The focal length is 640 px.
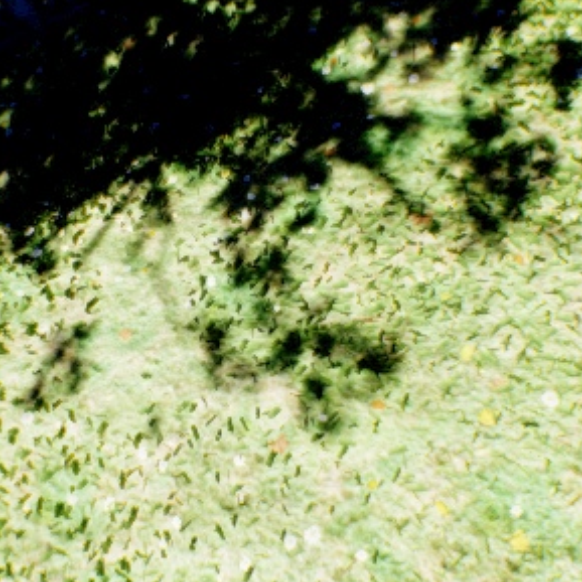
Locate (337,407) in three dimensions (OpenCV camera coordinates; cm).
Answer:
(28, 78, 435)

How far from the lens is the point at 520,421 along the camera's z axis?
4064mm

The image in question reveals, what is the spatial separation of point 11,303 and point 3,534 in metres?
2.01

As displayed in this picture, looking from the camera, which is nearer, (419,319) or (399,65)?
(419,319)

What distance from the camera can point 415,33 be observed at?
590cm

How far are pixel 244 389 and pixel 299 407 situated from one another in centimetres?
42

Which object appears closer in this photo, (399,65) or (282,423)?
(282,423)

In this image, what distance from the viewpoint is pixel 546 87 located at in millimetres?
5261

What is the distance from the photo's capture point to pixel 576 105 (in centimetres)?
511

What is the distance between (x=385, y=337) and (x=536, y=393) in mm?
975

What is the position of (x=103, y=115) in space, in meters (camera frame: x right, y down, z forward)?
(-1.91, -1.76, 6.32)

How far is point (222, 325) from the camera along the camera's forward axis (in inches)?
191

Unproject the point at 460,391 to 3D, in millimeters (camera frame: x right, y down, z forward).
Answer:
(1033, 638, 4231)

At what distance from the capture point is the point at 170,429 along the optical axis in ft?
14.8

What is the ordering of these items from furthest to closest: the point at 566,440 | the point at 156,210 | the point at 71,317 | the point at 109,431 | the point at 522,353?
the point at 156,210, the point at 71,317, the point at 109,431, the point at 522,353, the point at 566,440

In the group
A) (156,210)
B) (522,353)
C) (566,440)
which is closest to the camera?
(566,440)

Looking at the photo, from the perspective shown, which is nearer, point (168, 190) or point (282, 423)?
point (282, 423)

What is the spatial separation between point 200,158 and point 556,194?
2854mm

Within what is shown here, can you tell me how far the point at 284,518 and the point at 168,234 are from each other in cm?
256

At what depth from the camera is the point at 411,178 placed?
5132mm

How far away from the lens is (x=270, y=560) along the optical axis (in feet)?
13.0

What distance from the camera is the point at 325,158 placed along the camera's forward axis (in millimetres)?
5435

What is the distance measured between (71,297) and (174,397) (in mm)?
1406
